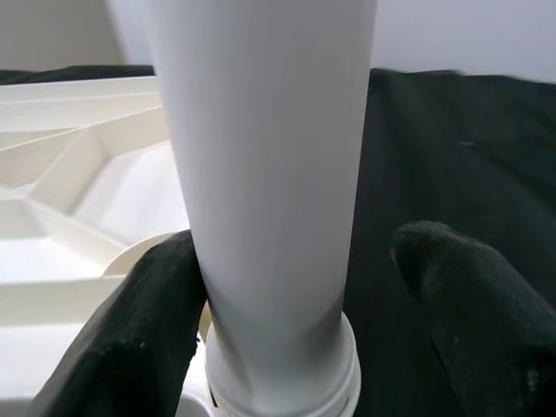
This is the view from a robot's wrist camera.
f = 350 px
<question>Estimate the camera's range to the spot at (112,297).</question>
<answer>Approximately 0.064 m.</answer>
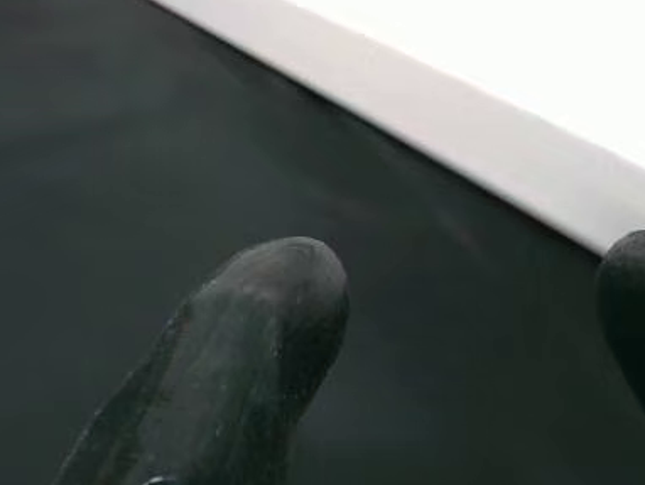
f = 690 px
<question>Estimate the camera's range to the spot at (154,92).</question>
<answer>Approximately 0.283 m.</answer>
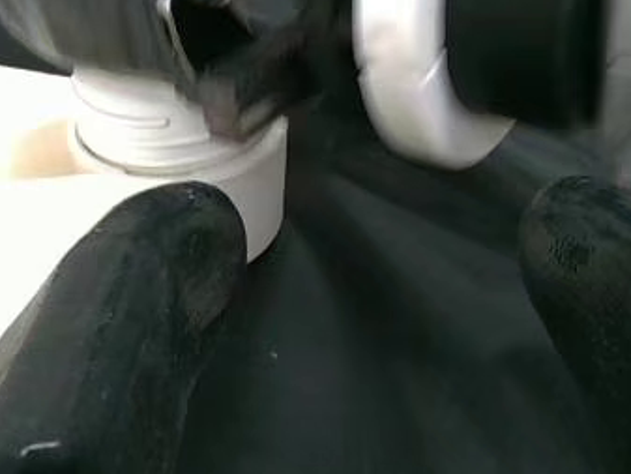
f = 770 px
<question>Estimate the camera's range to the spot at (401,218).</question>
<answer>Approximately 0.206 m.</answer>
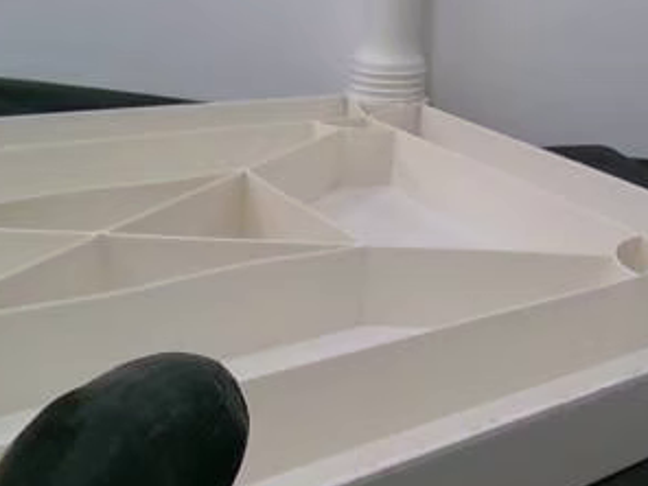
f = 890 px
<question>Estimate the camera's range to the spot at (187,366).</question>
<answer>Approximately 0.094 m.</answer>
